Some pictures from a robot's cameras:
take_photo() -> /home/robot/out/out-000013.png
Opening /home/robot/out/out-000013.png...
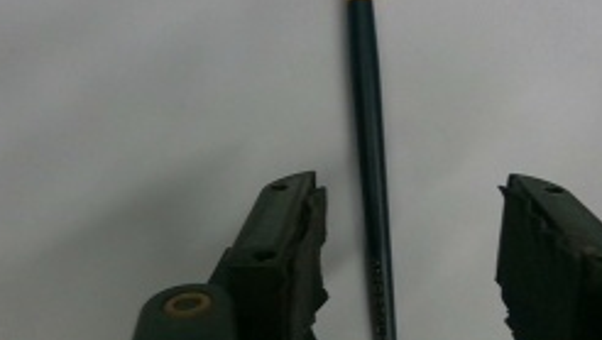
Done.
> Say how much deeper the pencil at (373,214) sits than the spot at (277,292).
~72 mm.
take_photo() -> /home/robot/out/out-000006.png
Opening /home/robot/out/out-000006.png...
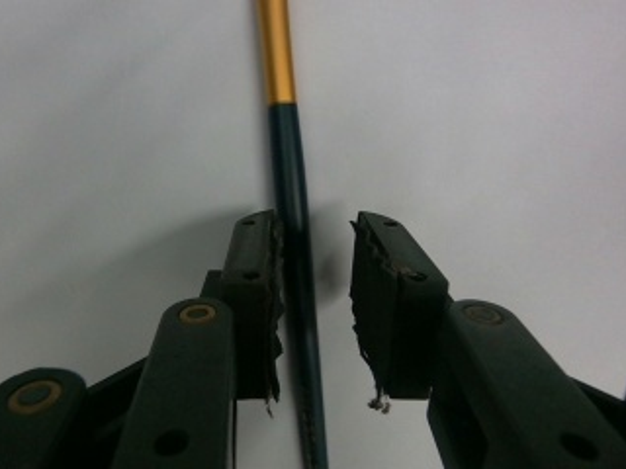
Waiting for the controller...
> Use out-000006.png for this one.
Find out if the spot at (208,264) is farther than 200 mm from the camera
No.
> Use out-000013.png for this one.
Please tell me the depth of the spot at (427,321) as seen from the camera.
~147 mm.
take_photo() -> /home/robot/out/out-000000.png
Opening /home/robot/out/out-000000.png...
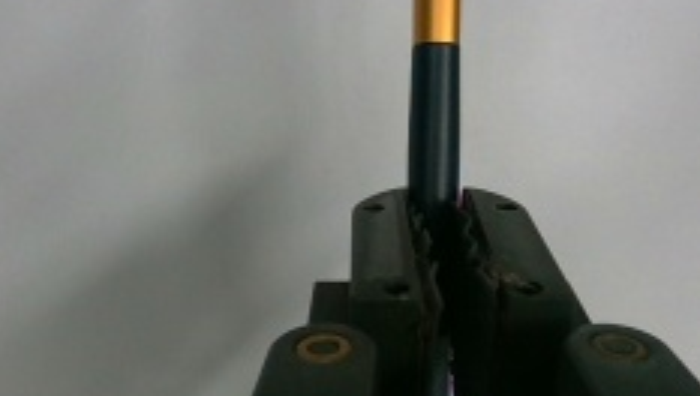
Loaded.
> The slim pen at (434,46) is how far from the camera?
~87 mm.
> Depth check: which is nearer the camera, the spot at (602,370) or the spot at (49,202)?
The spot at (602,370).
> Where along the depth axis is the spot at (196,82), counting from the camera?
~143 mm.
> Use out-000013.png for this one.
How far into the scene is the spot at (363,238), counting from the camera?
~148 mm.
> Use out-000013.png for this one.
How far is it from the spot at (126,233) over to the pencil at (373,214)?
~66 mm.
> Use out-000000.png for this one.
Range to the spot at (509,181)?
~155 mm.
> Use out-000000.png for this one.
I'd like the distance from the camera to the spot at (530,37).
~159 mm.
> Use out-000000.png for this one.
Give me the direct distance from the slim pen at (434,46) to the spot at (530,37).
~81 mm.
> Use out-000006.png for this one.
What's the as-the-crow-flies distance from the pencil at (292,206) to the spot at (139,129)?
~42 mm.
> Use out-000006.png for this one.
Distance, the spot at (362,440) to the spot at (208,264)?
~65 mm.
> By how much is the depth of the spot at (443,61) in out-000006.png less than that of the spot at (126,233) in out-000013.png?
25 mm.
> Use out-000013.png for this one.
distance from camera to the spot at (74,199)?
~144 mm.
